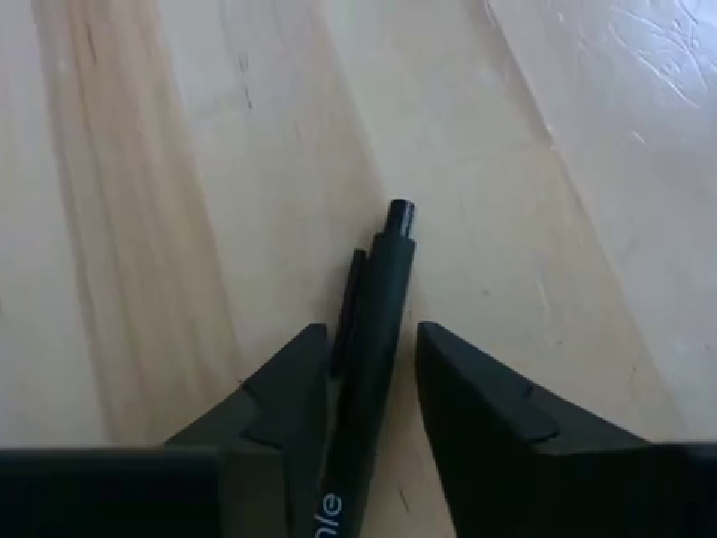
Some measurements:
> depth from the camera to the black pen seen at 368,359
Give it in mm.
96mm
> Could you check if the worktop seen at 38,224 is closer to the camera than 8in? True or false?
true
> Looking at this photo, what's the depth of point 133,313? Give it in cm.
9.8cm
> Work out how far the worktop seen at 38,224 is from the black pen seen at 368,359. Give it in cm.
7.7cm
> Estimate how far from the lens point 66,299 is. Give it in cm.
9.8cm
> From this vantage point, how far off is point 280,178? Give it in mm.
108mm
